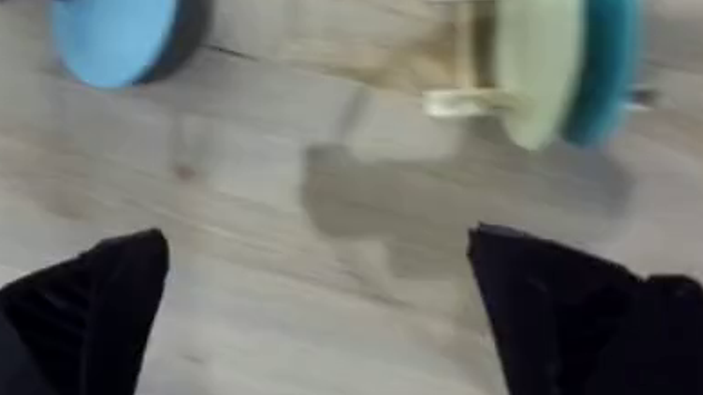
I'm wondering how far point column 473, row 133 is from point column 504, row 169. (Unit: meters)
0.030 m
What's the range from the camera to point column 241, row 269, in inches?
17.5 in
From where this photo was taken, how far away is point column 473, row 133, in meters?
0.420 m
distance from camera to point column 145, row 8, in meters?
0.388 m
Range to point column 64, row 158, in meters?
0.442 m
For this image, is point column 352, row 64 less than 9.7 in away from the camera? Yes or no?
no
